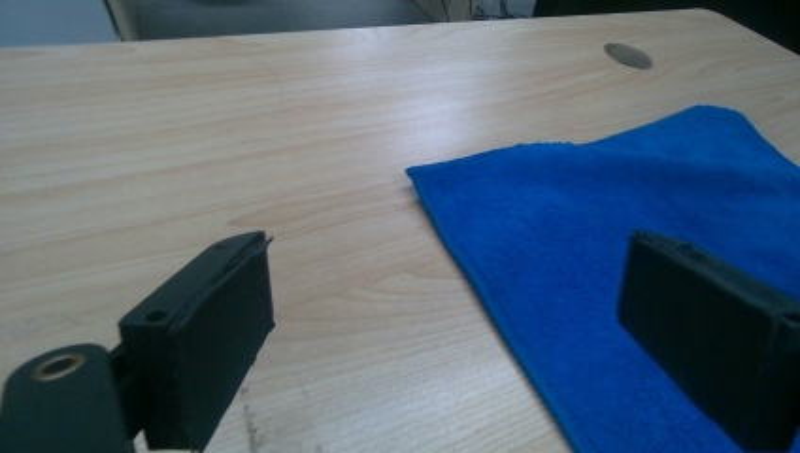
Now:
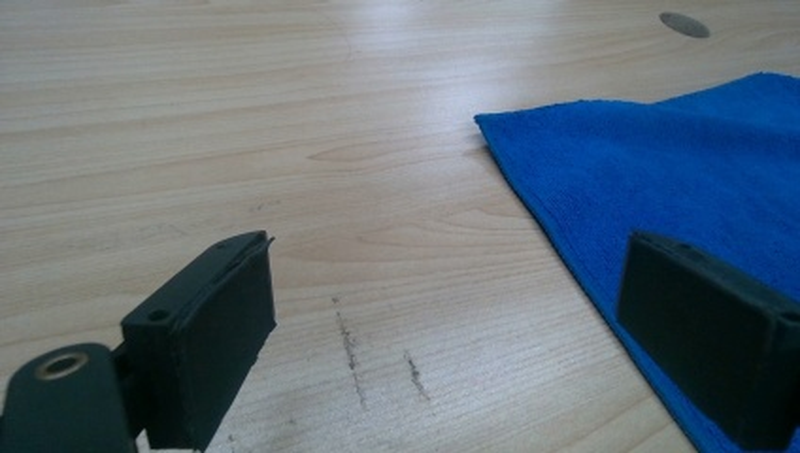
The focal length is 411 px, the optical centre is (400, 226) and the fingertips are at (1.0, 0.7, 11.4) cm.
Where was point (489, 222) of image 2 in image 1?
[418, 286]
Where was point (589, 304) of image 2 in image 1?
[521, 374]
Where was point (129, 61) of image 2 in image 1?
[37, 121]
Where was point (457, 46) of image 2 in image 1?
[398, 88]
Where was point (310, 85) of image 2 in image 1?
[236, 140]
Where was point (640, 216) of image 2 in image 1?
[577, 268]
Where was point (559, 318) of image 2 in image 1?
[487, 393]
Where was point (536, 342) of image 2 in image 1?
[462, 424]
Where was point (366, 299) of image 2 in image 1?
[279, 387]
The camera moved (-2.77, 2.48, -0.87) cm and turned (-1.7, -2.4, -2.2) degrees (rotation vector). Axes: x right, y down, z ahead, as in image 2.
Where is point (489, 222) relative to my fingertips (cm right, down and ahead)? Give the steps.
In image 1: (418, 286)
Lens distortion: small
Corrected for the turn = (418, 286) rotated by (1.7, 2.4, 2.2) degrees = (433, 275)
Parallax in x = 433 - 489 = -56 px
Pixels from centre = 433 - 400 = 33 px
Depth = (focal length * move right - pixels from centre * move ahead) / parallax = (411 * (-2.77) - 33 * (-0.87)) / (-56) = (-1138.47 - (-28.71)) / (-56) = -1109.76 / (-56) = 19.8 cm
Right of the camera = (x - centre x) * depth / focal length = (489 - 400) * 19.8 / 411 = 4.3 cm
Down from the camera = (y - centre y) * depth / focal length = (222 - 226) * 19.8 / 411 = -0.2 cm
From the fingertips = (right, down, depth) - fingertips = (4.3, -0.2, 19.8) - (1.0, 0.7, 11.4) = (3.3, -0.9, 8.4) cm
Is that point where the fingertips would close? no
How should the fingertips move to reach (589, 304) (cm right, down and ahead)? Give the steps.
In image 1: (521, 374)
Lens distortion: small
Corrected for the turn = (521, 374) rotated by (1.7, 2.4, 2.2) degrees = (533, 367)
Parallax in y = 367 - 304 = 63 px
Pixels from centre = 367 - 226 = 141 px
Depth = (focal length * move down - pixels from centre * move ahead) / parallax = (411 * 2.48 - 141 * (-0.87)) / 63 = (1019.28 - (-122.67)) / 63 = 1141.95 / 63 = 18.1 cm
Right of the camera = (x - centre x) * depth / focal length = (589 - 400) * 18.1 / 411 = 8.3 cm
Down from the camera = (y - centre y) * depth / focal length = (304 - 226) * 18.1 / 411 = 3.4 cm
From the fingertips = (right, down, depth) - fingertips = (8.3, 3.4, 18.1) - (1.0, 0.7, 11.4) = (7.3, 2.7, 6.7) cm
Is that point where the fingertips would close? no
